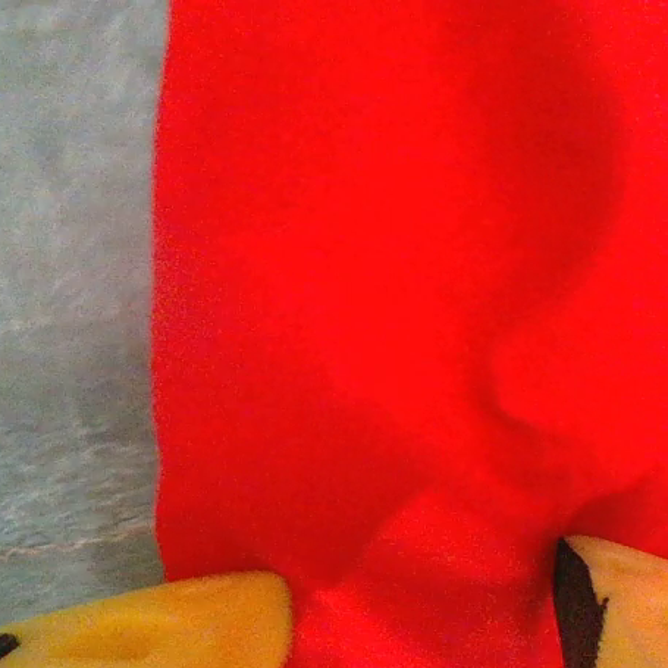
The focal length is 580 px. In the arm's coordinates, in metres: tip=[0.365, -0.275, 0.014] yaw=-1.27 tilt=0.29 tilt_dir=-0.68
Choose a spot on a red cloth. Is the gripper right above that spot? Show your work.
Red cloth: pixel (518, 272)
Spot straight below the gripper: (409, 567)
Gap right in the picture ≈ 0.015 m
Gap up in the picture ≈ 0.048 m
Picture right, in the arm's axes = (cos(yaw), sin(yaw)) = (cos(-1.27), sin(-1.27)) = (0.296, -0.955)
Picture up, in the arm's axes = (-sin(yaw), cos(yaw)) = (0.955, 0.296)
Move = gap right × picture right + gap up × picture up = 0.015 × (0.296, -0.955) + 0.048 × (0.955, 0.296) = (0.050, 0.000) m
Target = tip + move = (0.365, -0.275) + (0.050, 0.000) = (0.415, -0.275) m
Length of the move = √(0.050² + 0.000²) = 0.050 m
Lined up (within 0.02 m)? 0.050 ≥ 0.02, so no
